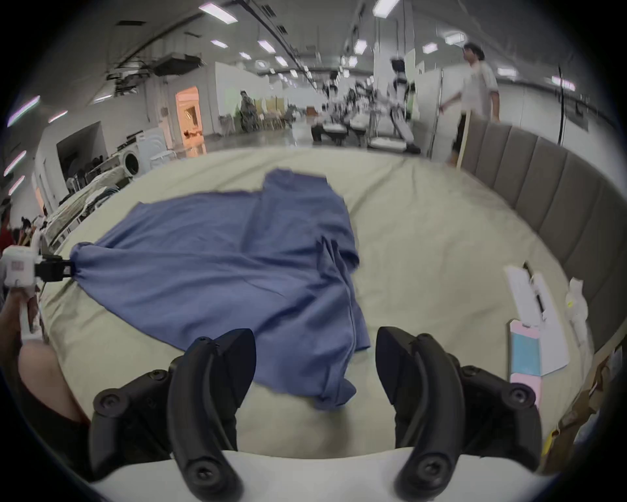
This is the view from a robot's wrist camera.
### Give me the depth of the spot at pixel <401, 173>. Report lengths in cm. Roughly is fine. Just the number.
57

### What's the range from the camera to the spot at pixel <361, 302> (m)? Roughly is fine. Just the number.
0.20

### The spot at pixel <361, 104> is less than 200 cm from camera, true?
no

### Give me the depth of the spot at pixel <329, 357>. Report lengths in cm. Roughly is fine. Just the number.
15

